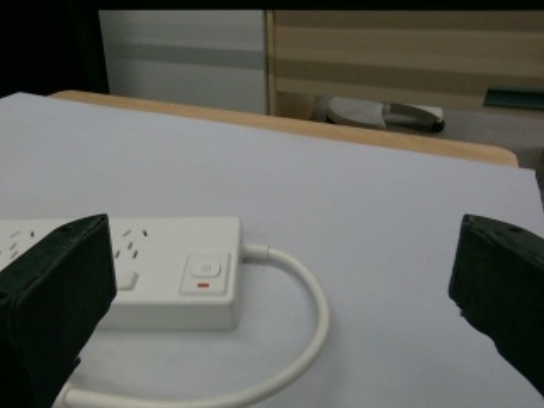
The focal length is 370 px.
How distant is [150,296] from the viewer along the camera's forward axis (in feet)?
0.706

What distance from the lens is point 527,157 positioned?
1766mm

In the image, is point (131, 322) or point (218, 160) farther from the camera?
point (218, 160)

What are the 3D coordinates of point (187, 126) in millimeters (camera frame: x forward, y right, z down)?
(502, -116, -106)

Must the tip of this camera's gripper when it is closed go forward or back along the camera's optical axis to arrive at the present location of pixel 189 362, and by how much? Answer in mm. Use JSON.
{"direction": "forward", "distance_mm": 94}

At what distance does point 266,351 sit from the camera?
213 millimetres

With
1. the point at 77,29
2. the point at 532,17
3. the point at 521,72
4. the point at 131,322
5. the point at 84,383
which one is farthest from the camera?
the point at 77,29

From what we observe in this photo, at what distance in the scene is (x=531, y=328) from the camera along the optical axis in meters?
0.074

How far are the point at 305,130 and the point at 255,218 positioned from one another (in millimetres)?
245

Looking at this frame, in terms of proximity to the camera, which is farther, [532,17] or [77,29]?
[77,29]

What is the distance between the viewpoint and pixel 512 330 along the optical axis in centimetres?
7.9

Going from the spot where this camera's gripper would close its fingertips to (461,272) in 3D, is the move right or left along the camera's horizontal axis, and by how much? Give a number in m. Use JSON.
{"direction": "right", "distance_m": 0.044}

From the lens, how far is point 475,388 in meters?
0.196

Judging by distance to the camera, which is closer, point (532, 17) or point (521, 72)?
point (532, 17)

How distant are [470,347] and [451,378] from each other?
2.5 centimetres

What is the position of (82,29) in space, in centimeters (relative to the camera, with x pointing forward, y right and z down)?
(143.7, -76.8, -70.6)

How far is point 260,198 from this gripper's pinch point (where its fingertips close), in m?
0.237

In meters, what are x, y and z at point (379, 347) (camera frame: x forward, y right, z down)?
(0.216, 0.061, 0.082)

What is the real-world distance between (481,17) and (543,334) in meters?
1.428

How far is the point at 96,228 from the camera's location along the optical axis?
82mm

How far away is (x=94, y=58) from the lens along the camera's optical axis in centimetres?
152.9

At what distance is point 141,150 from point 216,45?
1.278 metres

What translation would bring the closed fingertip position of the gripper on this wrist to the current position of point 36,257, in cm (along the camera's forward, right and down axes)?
(-4.4, -4.7, 0.4)

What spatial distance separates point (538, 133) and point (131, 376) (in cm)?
224.1

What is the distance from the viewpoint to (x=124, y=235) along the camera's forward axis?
0.265 metres

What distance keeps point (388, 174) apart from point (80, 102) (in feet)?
1.689

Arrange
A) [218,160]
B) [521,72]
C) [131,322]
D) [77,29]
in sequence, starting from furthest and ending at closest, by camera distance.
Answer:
[77,29] > [521,72] > [218,160] > [131,322]
